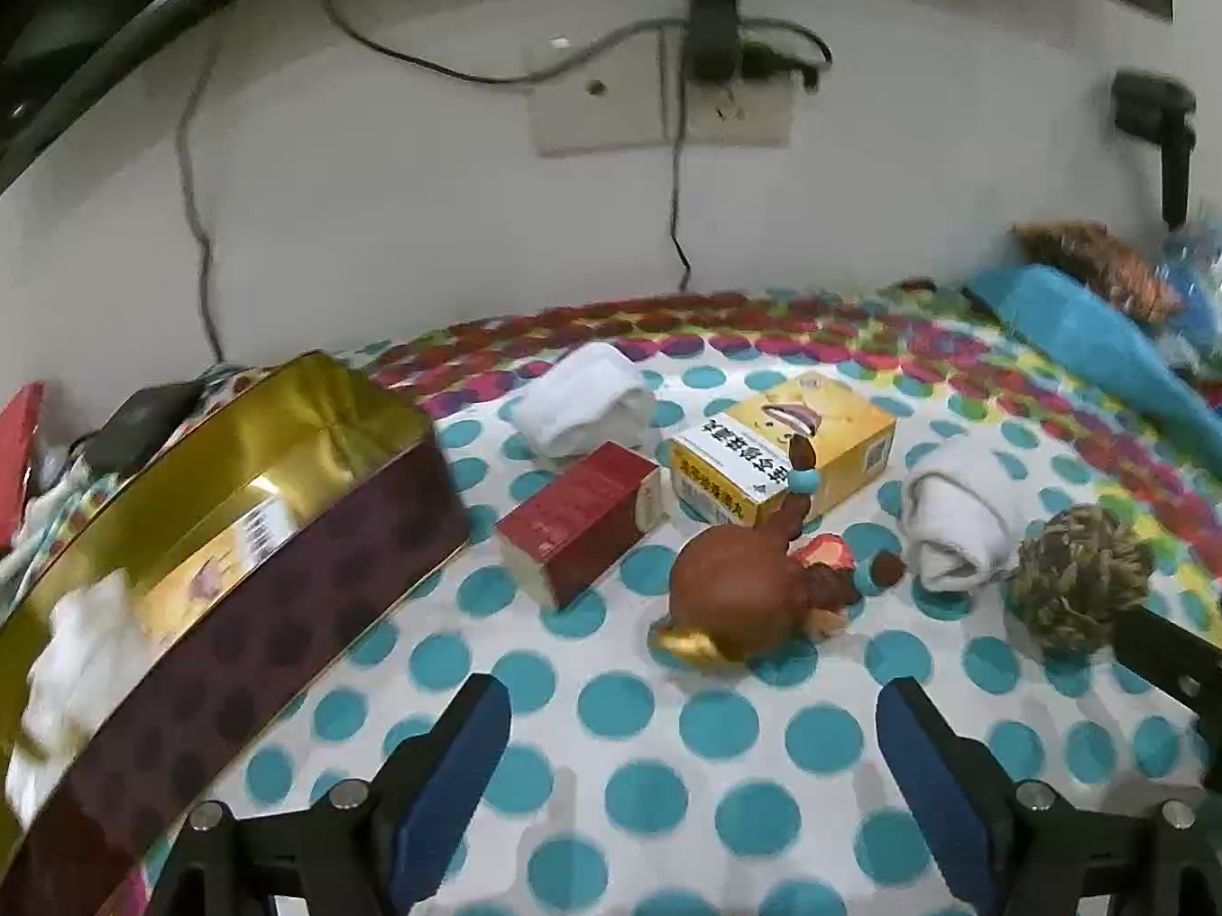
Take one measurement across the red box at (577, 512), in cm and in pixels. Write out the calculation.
True size ≈ 3.9 cm
Opposite edges: (551, 480), (618, 561)
Size in the image = sqrt((618 - 551)^2 + (561 - 480)^2) = 105 px
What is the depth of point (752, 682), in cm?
17.6
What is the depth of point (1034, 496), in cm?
23.4
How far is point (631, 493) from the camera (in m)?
0.199
